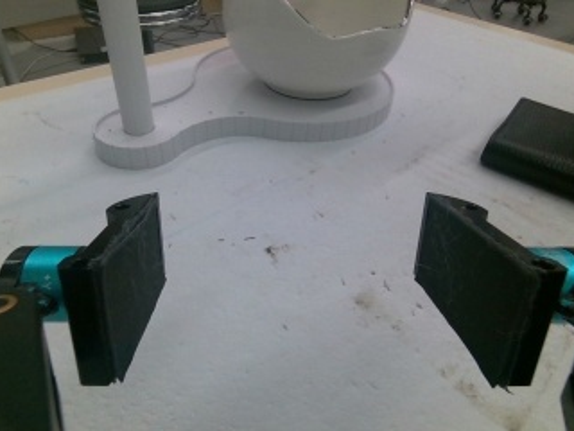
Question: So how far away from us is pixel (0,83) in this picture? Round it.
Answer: Approximately 59 in

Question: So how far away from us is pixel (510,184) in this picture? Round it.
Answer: Approximately 11 in

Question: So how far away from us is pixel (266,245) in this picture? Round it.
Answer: Approximately 8 in

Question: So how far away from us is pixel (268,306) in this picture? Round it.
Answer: Approximately 7 in

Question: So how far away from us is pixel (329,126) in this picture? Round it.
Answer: Approximately 11 in

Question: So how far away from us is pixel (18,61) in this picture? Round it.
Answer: Approximately 71 in

